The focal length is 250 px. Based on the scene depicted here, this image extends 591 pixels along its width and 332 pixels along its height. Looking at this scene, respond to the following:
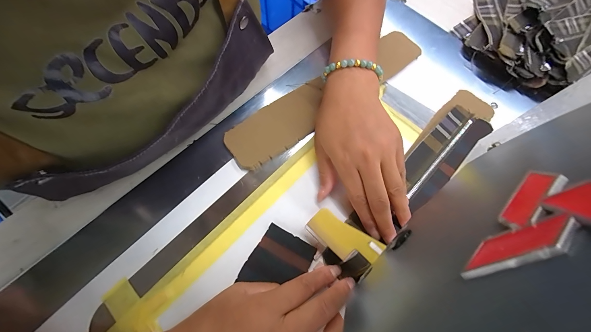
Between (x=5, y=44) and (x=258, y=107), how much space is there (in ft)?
0.687

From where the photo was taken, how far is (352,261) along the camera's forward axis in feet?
0.757

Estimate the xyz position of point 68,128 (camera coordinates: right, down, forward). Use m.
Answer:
(-0.170, -0.029, 0.186)

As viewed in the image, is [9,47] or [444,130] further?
[444,130]

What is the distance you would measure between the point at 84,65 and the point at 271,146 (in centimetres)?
16.8

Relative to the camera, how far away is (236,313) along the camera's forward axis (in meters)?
0.185

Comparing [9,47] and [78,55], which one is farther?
[78,55]

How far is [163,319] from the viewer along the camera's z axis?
22.3 centimetres

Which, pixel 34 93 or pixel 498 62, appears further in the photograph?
pixel 498 62

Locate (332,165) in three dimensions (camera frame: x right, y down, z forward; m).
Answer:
(0.039, 0.000, 0.261)

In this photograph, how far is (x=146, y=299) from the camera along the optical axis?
0.745 ft

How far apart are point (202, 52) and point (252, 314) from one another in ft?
0.730

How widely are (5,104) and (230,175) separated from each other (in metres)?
0.170

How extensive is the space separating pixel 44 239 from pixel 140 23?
0.807ft

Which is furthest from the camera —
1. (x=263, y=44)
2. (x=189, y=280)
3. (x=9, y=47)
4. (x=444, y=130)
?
(x=444, y=130)

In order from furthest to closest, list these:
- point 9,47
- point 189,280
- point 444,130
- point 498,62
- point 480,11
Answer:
point 480,11 → point 498,62 → point 444,130 → point 189,280 → point 9,47

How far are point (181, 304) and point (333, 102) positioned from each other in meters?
0.244

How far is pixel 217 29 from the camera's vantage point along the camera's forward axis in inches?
8.91

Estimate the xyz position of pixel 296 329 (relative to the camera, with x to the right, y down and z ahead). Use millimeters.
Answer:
(1, 119, 181)

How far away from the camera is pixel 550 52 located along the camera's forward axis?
32.2cm

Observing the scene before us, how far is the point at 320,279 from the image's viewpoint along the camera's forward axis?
0.221 m

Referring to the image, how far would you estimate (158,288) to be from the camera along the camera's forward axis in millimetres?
230

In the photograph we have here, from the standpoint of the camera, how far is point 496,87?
33.2 cm
